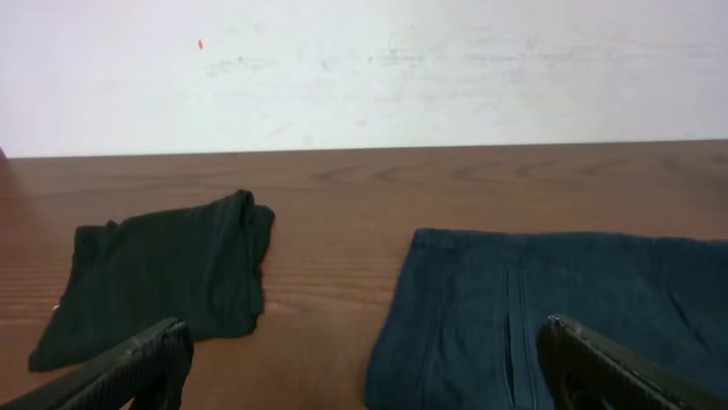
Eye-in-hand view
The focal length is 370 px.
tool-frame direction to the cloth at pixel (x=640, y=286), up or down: down
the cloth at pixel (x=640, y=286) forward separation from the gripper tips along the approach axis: 19.6 cm
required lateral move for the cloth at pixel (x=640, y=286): right
